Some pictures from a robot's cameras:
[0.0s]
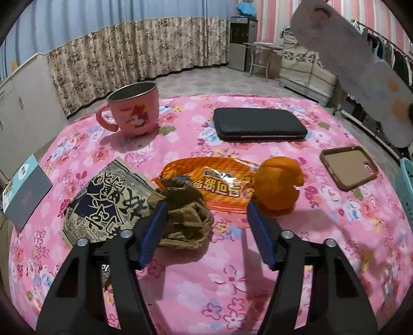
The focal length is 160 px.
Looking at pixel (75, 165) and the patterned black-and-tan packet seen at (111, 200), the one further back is pixel (75, 165).
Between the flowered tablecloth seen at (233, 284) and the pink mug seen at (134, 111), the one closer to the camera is the flowered tablecloth.
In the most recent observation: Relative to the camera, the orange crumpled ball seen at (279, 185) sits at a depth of 123mm.
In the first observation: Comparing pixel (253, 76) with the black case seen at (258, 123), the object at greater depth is pixel (253, 76).
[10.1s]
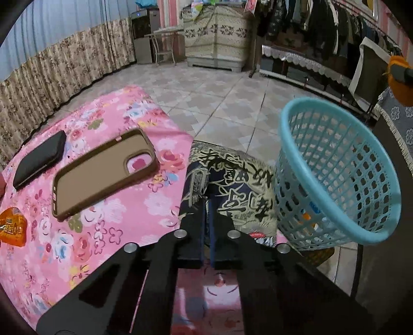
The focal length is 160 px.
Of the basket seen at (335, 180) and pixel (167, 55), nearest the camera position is the basket seen at (335, 180).
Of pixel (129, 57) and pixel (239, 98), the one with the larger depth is pixel (129, 57).
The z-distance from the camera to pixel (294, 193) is 157mm.
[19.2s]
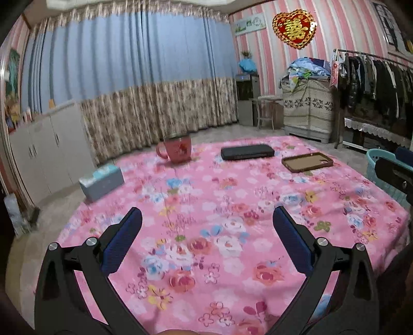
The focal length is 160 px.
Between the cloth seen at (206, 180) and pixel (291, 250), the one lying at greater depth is the cloth seen at (206, 180).
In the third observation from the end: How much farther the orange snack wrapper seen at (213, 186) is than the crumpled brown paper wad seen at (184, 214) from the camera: 56mm.
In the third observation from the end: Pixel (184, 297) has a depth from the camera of 90mm.
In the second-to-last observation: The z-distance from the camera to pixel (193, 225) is 86mm.
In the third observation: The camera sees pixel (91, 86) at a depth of 1560mm.
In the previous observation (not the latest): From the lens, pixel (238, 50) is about 1459mm away.
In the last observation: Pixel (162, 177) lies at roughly 390mm from the camera.
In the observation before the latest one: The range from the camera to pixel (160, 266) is 53mm.
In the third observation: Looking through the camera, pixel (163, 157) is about 463mm away.
